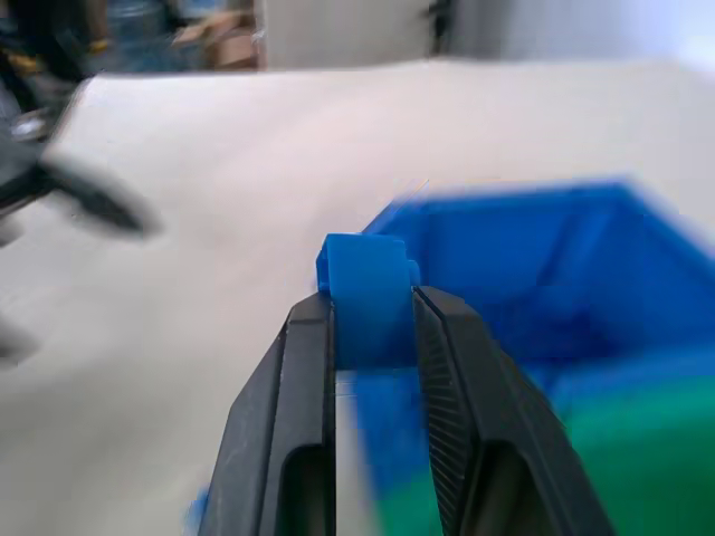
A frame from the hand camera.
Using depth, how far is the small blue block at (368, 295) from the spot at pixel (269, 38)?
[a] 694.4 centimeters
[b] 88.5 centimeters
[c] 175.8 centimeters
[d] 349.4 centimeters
b
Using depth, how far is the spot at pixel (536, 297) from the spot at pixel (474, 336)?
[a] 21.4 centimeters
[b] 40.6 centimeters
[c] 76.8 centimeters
a
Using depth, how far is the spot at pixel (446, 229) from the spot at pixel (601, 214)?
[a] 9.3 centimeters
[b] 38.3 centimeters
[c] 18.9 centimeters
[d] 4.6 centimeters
a
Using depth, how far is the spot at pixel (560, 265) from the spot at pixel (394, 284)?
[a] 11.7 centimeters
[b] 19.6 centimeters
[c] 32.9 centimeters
b
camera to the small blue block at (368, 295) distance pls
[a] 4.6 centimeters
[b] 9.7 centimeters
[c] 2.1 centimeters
b
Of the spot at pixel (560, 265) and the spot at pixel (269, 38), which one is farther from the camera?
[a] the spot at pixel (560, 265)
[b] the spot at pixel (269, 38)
b
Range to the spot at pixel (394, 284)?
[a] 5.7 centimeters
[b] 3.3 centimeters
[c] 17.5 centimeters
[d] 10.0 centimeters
d
